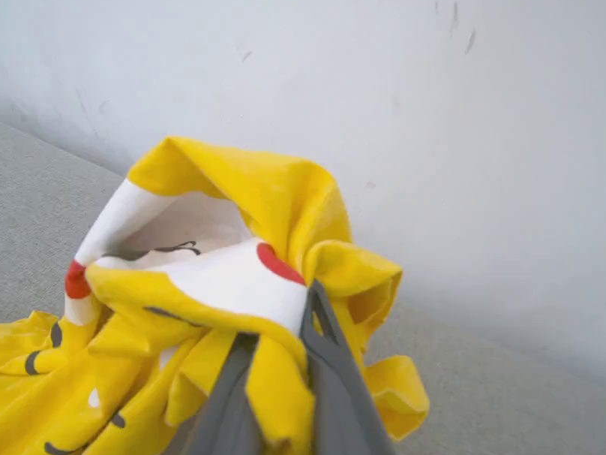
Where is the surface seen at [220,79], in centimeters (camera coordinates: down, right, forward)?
(-14.8, -8.3, 37.4)

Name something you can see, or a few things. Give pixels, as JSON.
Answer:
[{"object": "garment", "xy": [232, 271]}]

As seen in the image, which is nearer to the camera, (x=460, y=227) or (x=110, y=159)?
(x=460, y=227)

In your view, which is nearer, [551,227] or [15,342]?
[15,342]

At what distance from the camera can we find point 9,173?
358 millimetres

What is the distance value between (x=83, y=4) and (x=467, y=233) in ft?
1.508

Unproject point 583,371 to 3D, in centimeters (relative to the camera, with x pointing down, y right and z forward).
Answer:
(17.1, 33.3, 44.1)

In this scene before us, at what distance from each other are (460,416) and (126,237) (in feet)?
0.885

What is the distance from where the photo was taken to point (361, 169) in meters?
0.379

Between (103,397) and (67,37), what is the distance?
1.462 ft

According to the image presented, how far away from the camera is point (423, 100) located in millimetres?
310

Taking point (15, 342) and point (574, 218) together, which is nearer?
point (15, 342)

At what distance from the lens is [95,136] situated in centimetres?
51.5

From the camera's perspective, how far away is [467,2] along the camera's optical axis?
25.5cm

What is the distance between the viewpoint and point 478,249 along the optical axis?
0.388 meters

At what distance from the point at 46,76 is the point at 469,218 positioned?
544 mm

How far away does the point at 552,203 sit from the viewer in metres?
0.324

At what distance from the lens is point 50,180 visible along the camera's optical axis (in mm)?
363
